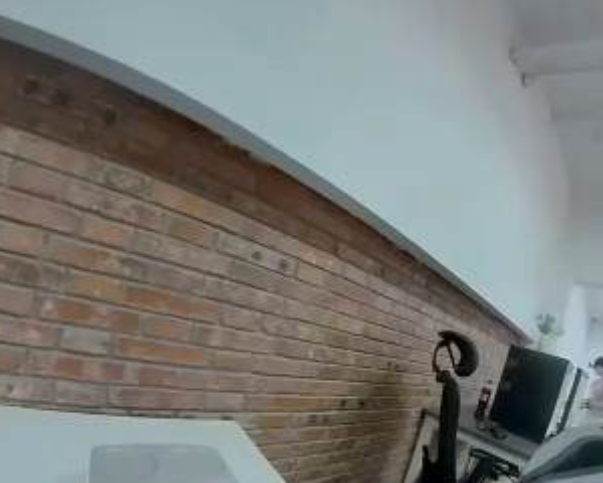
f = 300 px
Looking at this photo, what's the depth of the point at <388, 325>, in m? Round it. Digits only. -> 1.19
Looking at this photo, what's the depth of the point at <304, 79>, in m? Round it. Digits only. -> 0.81
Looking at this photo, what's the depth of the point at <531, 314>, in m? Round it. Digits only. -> 1.91
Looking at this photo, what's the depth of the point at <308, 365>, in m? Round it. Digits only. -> 0.97
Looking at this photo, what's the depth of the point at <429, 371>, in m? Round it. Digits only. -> 1.37
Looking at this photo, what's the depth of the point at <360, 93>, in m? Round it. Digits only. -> 0.92
